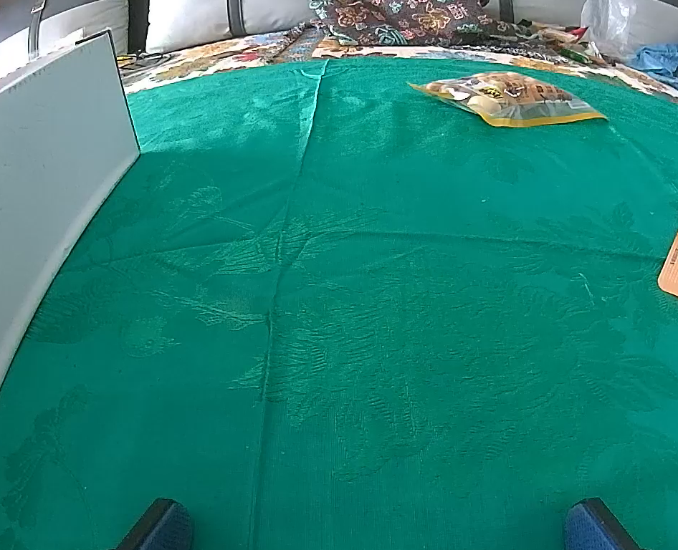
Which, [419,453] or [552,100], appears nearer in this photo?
[419,453]

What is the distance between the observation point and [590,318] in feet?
0.496

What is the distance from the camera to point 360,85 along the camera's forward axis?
0.366 metres

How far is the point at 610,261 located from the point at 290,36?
97.3 cm

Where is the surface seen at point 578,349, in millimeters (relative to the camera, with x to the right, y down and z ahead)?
(86, 24, 140)

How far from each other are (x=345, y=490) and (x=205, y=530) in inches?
1.63

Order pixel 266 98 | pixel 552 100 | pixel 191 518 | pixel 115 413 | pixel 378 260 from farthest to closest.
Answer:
pixel 266 98 > pixel 552 100 > pixel 378 260 > pixel 115 413 > pixel 191 518

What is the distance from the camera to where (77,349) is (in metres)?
0.158

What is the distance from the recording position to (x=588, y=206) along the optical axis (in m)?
0.213

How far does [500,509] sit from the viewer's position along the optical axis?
10.1 centimetres

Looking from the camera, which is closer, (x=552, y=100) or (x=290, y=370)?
(x=290, y=370)

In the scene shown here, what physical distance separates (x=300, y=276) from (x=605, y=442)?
0.128m

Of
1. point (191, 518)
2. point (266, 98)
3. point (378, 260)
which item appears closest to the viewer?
point (191, 518)

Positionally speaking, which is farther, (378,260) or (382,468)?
(378,260)

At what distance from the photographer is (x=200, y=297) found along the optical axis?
0.173m

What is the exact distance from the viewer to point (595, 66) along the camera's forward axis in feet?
2.717

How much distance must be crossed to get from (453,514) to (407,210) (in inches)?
5.60

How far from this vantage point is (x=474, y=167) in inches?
9.50

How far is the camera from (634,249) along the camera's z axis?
7.28 inches

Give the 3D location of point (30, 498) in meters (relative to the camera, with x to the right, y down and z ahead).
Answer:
(-0.109, 0.067, 0.109)

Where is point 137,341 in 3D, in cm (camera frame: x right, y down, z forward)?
(-7.8, 2.2, 15.8)

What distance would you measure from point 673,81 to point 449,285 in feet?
3.996
